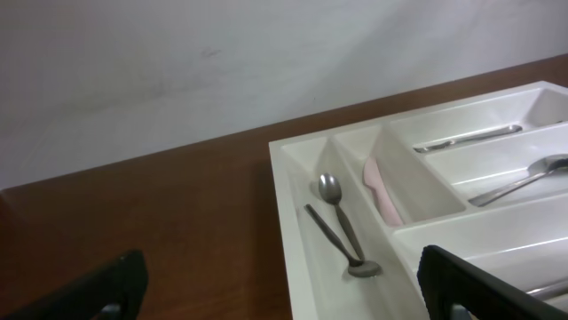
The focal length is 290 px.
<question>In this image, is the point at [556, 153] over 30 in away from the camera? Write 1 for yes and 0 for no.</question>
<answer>0</answer>
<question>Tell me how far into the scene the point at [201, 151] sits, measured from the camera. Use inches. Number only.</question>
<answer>23.1</answer>
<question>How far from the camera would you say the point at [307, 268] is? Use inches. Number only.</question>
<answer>9.5</answer>
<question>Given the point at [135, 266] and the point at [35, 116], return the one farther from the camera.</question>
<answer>point at [35, 116]</answer>
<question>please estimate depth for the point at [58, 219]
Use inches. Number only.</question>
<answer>18.8</answer>
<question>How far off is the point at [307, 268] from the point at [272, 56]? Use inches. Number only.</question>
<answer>17.5</answer>
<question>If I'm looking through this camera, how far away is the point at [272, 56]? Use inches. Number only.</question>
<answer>22.5</answer>
